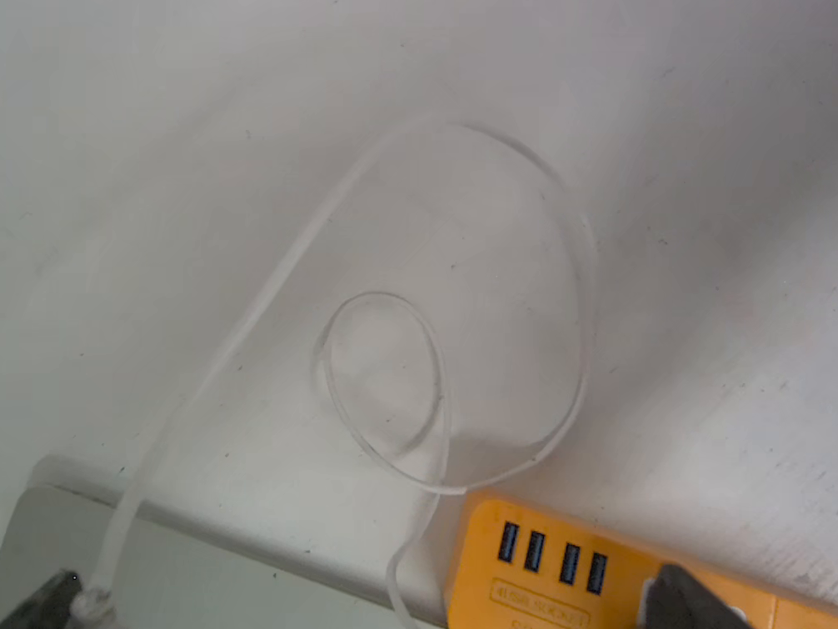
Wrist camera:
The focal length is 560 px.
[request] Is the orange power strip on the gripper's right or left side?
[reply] Confirmed: right.
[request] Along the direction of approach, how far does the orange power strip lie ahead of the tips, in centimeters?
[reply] 6.6 centimetres ahead.
